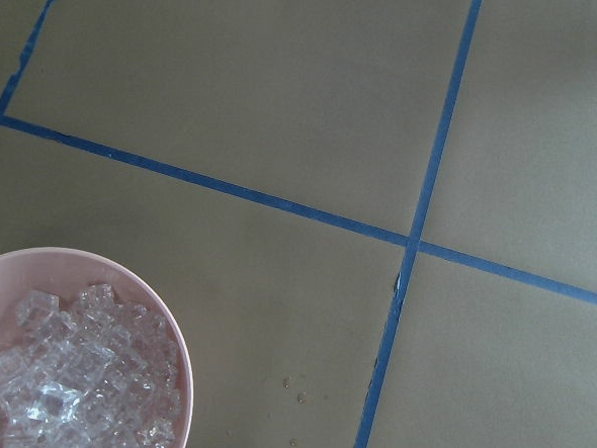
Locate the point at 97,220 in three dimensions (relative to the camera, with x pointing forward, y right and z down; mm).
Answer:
(421, -179, -3)

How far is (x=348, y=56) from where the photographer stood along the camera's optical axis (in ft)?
1.507

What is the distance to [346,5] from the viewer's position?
470 mm

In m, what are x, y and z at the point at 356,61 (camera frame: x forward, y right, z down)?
(0.458, 0.057, -0.160)

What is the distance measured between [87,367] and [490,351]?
32.9 cm

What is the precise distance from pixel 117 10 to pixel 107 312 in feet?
0.972

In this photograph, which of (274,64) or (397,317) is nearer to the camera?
(397,317)

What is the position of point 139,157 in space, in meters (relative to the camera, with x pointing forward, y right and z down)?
(0.434, -0.147, -0.061)

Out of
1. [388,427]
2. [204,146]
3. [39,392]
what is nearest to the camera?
[39,392]

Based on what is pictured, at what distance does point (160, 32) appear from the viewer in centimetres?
45.9

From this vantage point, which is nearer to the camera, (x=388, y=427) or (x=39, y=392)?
(x=39, y=392)

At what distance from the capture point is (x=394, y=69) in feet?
1.502

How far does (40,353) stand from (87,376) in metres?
0.044

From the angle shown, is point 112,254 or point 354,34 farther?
point 354,34

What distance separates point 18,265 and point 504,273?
394mm

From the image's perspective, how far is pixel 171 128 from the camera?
0.440 m

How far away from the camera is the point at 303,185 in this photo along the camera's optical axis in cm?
43.2

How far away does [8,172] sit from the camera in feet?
1.404

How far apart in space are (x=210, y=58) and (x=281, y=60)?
0.068 meters

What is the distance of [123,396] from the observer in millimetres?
351

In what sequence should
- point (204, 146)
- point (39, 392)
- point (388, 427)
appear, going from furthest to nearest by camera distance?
point (204, 146) → point (388, 427) → point (39, 392)

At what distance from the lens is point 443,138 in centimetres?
44.5

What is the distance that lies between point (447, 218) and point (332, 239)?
4.28 inches
